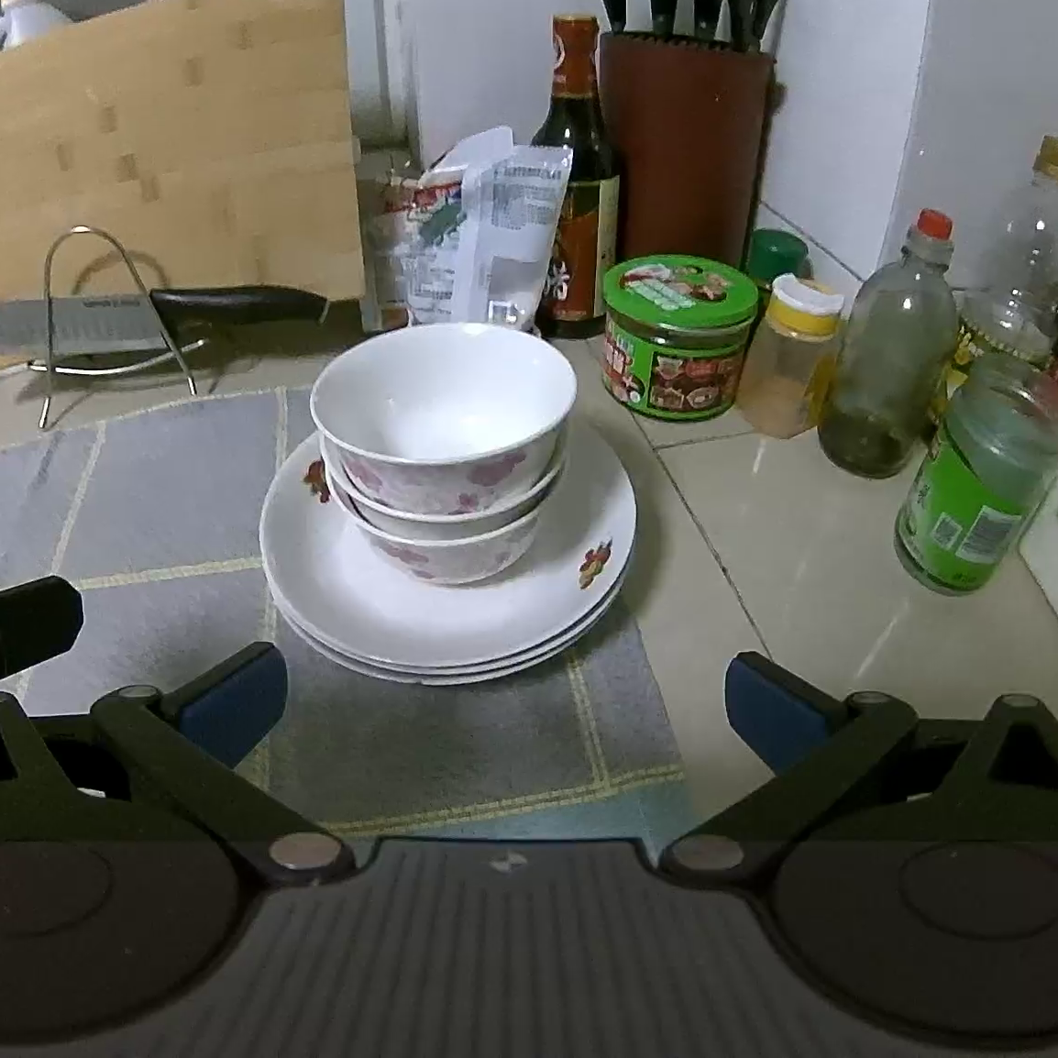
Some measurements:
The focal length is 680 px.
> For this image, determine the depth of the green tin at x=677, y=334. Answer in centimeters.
39.4 cm
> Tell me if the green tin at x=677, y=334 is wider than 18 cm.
nope
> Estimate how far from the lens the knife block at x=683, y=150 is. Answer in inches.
16.8 in
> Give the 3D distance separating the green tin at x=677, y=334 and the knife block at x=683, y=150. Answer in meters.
0.152 m
